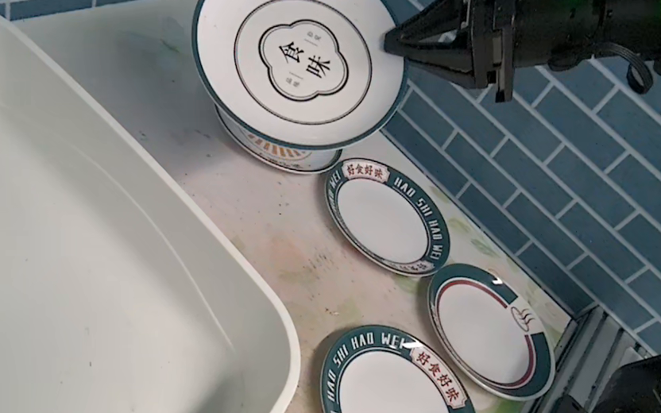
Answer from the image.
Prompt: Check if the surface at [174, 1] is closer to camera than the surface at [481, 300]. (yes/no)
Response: no

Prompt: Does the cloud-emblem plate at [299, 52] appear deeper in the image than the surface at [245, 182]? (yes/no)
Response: no

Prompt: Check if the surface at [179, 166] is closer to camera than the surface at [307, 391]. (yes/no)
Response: no

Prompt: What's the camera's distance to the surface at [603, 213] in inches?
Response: around 30.9 inches

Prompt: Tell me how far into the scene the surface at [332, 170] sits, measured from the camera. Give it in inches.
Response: around 28.4 inches

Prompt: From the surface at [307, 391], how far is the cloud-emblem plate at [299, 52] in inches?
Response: around 11.0 inches

